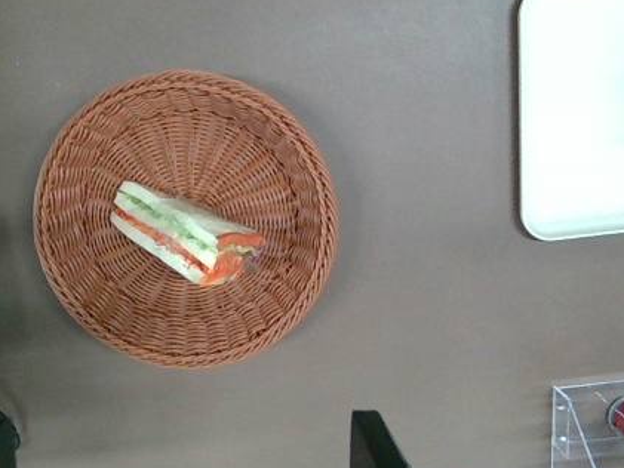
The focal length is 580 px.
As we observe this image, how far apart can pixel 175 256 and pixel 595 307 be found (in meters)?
0.47

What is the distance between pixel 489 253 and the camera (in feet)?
2.12

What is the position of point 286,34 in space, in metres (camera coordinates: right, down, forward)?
(-0.026, -0.199, 0.572)

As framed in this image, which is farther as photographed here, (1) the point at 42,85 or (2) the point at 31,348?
(2) the point at 31,348

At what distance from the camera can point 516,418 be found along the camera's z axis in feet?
2.29

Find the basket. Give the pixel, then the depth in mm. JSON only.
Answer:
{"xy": [186, 323], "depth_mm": 609}

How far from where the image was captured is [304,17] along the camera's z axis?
0.57 m

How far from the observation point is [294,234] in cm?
60.1

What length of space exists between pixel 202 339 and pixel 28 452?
0.868 ft

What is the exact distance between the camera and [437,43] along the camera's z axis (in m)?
0.59

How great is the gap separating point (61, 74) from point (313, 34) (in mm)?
257

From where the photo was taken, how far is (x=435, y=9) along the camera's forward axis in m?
0.58

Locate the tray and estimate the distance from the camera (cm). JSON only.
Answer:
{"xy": [602, 163], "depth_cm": 63.3}

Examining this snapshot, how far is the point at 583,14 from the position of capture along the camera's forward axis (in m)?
0.59

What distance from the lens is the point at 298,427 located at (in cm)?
67.4

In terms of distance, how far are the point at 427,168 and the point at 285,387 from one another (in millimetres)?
292

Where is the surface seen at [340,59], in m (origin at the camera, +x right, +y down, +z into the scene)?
(0.027, -0.176, 0.583)

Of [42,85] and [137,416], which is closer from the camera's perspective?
[42,85]

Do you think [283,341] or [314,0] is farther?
[283,341]
